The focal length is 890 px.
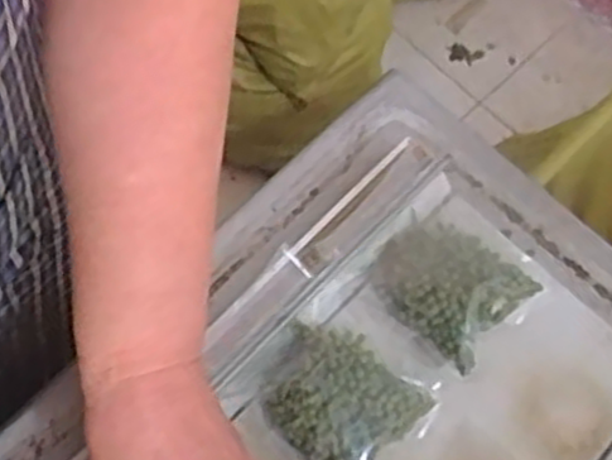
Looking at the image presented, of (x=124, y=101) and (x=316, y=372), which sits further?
(x=316, y=372)

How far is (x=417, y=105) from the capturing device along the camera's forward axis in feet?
2.111

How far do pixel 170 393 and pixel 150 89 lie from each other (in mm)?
134

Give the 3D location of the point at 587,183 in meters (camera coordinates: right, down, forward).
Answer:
(0.287, -0.049, 0.969)

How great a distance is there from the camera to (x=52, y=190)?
47.3 centimetres

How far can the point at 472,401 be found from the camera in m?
0.539

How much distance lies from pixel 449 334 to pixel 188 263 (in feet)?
0.671

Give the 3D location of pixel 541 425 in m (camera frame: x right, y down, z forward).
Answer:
(0.136, 0.114, 0.550)

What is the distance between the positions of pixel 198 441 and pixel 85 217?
11.2 centimetres

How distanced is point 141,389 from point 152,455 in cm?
2.9

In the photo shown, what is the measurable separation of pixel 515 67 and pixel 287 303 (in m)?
1.402

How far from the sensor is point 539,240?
0.623 metres

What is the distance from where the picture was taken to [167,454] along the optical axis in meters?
0.386

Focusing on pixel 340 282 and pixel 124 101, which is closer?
pixel 124 101

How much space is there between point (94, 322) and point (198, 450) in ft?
0.241

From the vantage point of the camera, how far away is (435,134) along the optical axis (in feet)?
2.080

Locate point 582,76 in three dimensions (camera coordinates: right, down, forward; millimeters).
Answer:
(517, -294, 1768)

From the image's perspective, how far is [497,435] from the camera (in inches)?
21.21

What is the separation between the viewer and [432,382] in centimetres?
53.5

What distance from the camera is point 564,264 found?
617 mm
